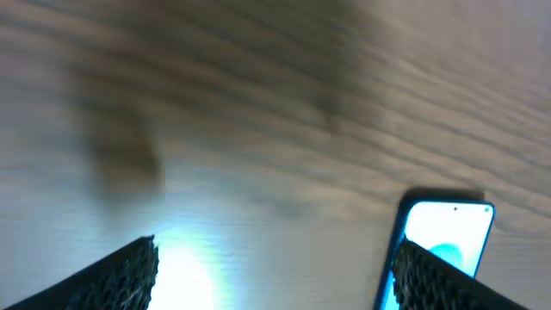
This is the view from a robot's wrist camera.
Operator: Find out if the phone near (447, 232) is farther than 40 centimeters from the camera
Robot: no
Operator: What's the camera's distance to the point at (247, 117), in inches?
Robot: around 4.7 inches
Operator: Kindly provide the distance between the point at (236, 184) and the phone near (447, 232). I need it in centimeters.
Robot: around 13.3 centimeters
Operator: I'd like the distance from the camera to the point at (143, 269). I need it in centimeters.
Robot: around 8.7 centimeters
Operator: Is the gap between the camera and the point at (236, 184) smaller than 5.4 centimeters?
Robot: no
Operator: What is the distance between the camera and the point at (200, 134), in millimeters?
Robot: around 113 millimeters
